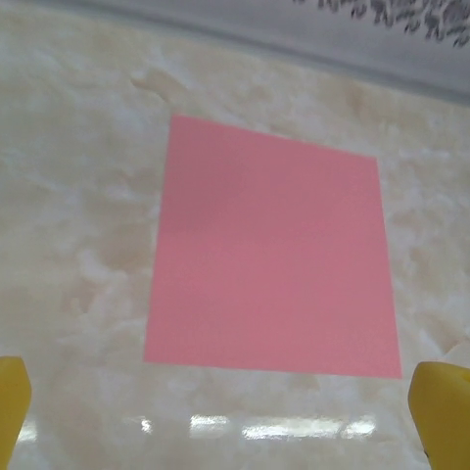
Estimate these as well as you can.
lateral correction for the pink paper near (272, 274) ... right
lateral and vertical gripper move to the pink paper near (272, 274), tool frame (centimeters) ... 3.8 right and 7.5 down
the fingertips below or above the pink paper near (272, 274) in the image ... below
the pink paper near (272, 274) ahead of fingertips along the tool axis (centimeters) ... 17.3
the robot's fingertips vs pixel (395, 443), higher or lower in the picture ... higher
